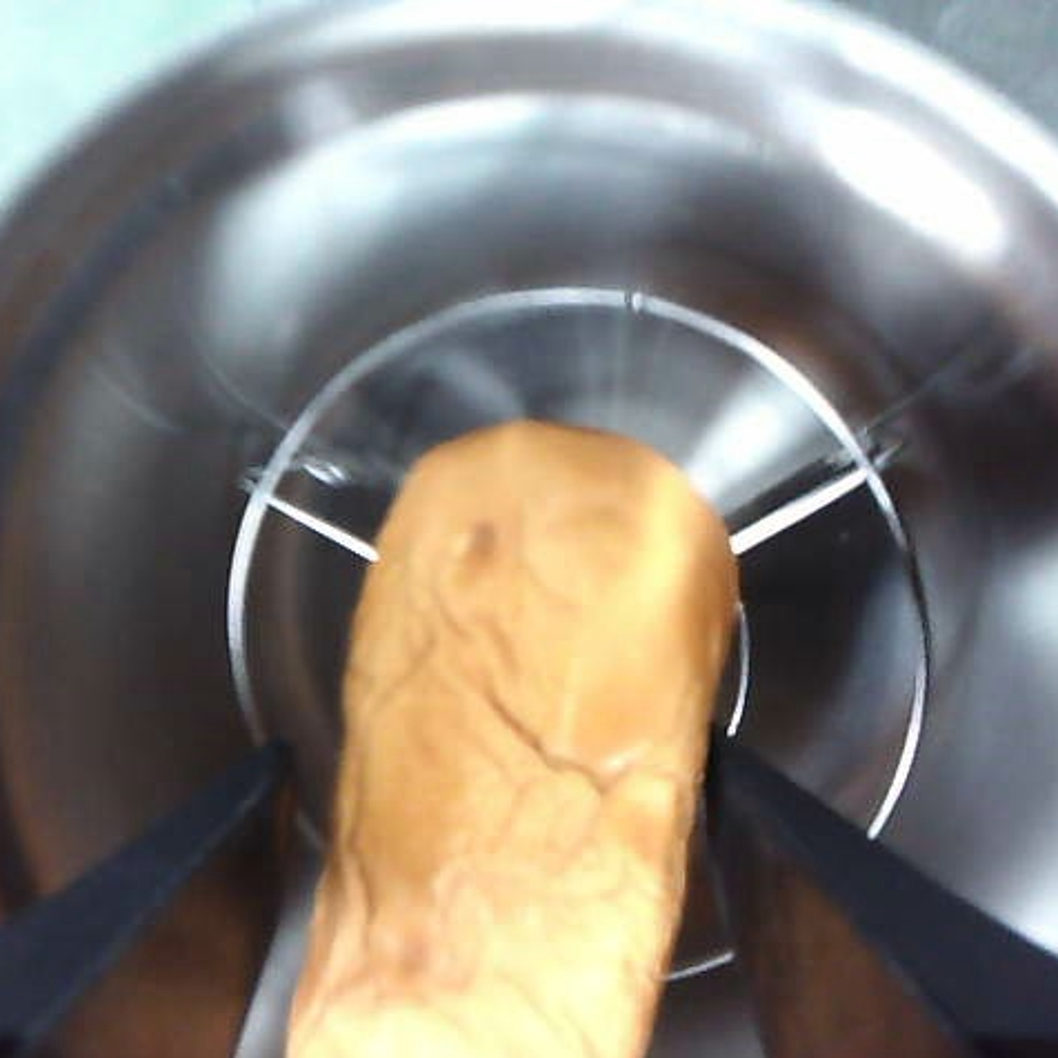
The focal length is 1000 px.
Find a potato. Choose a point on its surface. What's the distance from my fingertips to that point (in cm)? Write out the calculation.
Where the fingertips would meet: at (501, 770), depth ~ 12.3 cm
Potato: at (521, 736), depth ~ 10.6 cm
Ahead = object depth - fingertip depth = 10.6 - 12.3 = -1.7 cm
Right of the fingertips ~ 0.2 cm
Down from the fingertips ~ -0.8 cm
Straight-line distance = sqrt(ahead**2 + right**2 + down**2) = sqrt((-1.7)**2 + 0.2**2 + (-0.8)**2) = 1.9 cm
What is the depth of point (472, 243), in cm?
14.8
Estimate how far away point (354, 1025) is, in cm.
10.2
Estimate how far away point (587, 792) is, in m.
0.105
